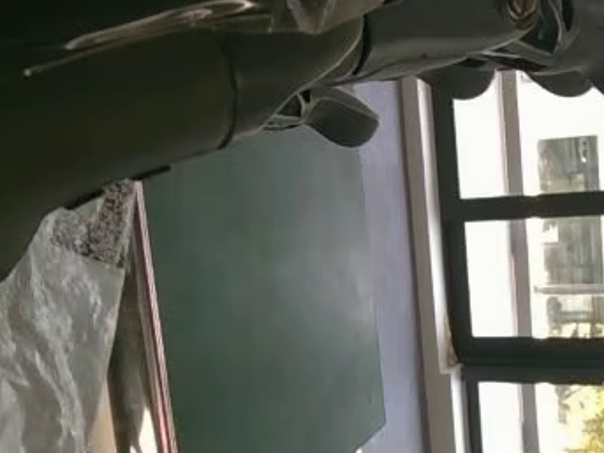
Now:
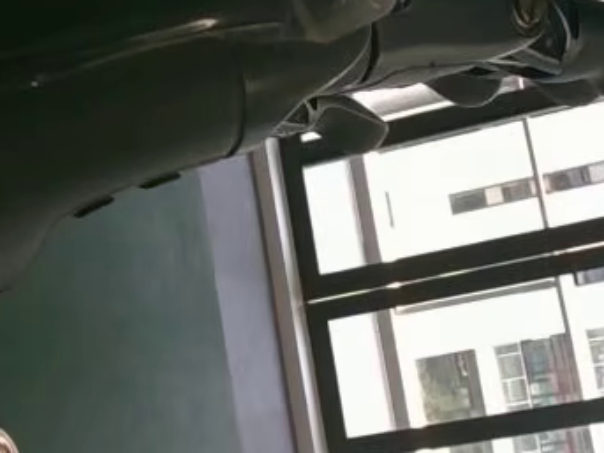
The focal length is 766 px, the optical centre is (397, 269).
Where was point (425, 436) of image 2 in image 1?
[537, 206]
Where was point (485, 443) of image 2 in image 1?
[595, 227]
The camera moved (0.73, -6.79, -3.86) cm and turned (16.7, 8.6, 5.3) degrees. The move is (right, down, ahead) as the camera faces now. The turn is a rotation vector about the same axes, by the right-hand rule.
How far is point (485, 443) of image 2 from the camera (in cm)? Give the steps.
Match in image 1: (595, 227)
Lens distortion: small
Corrected for the turn = (595, 227) rotated by (-16.7, -8.6, -5.3) degrees = (484, 439)
Disparity in y = 439 − 443 = -4 px, too small to triangulate
Depth ≈ 307.0 cm
